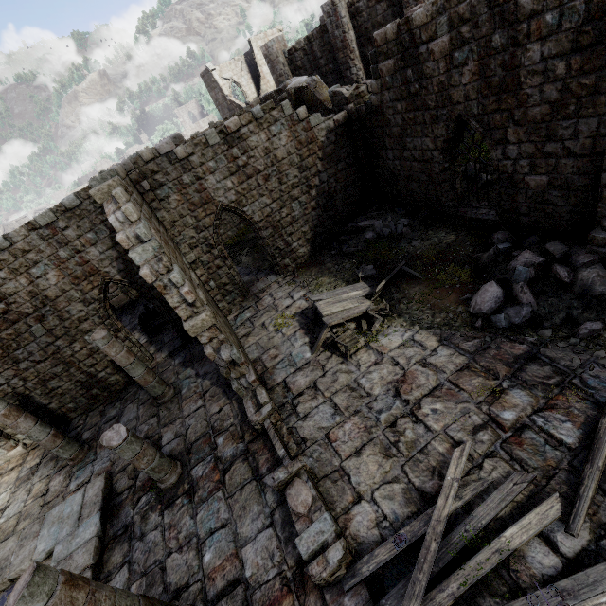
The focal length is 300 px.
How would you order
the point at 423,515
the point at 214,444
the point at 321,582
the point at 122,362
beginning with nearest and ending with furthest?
1. the point at 321,582
2. the point at 423,515
3. the point at 214,444
4. the point at 122,362

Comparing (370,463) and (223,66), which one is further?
(223,66)

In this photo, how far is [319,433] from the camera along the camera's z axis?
749 cm

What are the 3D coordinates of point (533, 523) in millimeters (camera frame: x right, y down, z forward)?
(3543, 3383, 4656)

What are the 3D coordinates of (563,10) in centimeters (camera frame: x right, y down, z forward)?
(497, -556, 577)

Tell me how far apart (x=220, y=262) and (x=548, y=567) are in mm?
12398

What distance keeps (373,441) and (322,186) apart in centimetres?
1077

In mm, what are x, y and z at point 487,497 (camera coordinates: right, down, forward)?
(3172, 3351, 5219)

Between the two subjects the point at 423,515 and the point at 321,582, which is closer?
the point at 321,582

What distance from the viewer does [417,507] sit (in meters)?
5.51

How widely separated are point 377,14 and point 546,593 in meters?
23.3

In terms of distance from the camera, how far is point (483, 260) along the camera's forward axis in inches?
362

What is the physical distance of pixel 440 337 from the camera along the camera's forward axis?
26.8 feet

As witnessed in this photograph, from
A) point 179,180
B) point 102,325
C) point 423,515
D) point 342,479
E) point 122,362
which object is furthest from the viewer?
point 102,325

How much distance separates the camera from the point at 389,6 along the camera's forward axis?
16.1 meters

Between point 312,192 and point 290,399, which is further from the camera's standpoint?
point 312,192

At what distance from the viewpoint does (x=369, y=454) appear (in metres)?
6.57

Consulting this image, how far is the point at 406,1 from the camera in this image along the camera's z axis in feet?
50.4

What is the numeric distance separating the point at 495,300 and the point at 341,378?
451 centimetres

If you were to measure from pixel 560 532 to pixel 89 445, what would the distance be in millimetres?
13314

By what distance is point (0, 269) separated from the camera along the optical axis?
1010 cm

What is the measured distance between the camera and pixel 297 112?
11906 millimetres

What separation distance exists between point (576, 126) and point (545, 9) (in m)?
2.35
